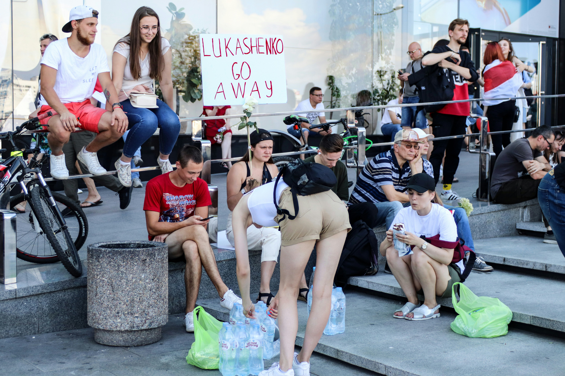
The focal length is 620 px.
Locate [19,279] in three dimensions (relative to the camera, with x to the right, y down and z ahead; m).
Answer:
(-1.93, 0.67, 4.52)

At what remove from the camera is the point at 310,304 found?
469 centimetres

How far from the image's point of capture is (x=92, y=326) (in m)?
4.37

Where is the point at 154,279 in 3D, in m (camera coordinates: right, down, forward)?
(-0.91, 0.65, 4.37)

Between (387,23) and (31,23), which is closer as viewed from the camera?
(31,23)

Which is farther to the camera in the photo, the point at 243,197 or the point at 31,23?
the point at 31,23

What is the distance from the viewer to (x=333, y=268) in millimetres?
3613

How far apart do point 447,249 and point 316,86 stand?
713 cm

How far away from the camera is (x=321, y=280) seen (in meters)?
3.58

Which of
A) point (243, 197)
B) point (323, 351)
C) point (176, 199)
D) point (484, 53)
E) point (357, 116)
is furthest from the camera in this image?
point (484, 53)

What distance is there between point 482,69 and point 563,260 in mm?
9034

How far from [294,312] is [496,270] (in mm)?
3099

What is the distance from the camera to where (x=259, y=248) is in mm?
5223

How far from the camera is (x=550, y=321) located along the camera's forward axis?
418 cm

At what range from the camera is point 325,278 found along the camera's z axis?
3578 millimetres

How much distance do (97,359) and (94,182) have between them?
14.4ft

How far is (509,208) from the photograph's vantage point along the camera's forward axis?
7109mm

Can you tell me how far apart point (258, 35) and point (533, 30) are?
462 inches

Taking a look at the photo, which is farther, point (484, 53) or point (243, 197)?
point (484, 53)

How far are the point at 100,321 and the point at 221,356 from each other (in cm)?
101

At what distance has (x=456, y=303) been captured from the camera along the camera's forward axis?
4.37m

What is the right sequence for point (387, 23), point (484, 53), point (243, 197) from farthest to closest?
point (387, 23)
point (484, 53)
point (243, 197)

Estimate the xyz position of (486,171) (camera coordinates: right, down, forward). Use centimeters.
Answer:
(239, -19, 721)
